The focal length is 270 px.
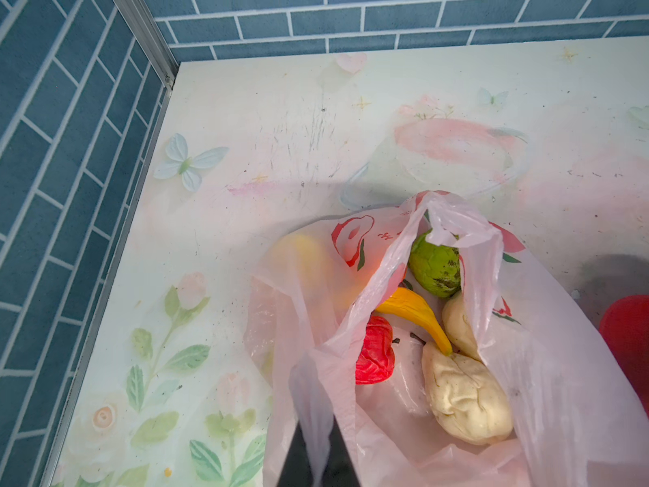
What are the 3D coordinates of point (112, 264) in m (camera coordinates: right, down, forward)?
(-0.339, 0.031, 0.422)

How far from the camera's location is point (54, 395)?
1.067ft

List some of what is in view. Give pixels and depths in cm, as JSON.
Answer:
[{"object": "table", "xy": [273, 127], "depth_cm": 45.3}]

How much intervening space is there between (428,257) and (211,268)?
269 mm

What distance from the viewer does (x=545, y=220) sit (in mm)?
358

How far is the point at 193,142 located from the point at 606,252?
0.585 meters

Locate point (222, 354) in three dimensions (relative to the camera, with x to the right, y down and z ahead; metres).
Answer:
(-0.122, 0.123, 0.311)

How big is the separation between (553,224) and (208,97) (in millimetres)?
553

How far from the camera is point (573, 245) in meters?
0.342

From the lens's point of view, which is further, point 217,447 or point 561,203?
point 561,203

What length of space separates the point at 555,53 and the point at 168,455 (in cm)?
75.9

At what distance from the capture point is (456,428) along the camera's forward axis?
229mm

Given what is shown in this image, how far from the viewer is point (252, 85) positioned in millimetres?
497

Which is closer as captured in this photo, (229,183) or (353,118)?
(229,183)

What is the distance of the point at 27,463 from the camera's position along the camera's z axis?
0.955 ft

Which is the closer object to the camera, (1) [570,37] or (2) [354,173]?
(2) [354,173]

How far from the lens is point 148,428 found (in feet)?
0.928

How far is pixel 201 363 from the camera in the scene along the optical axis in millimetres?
308
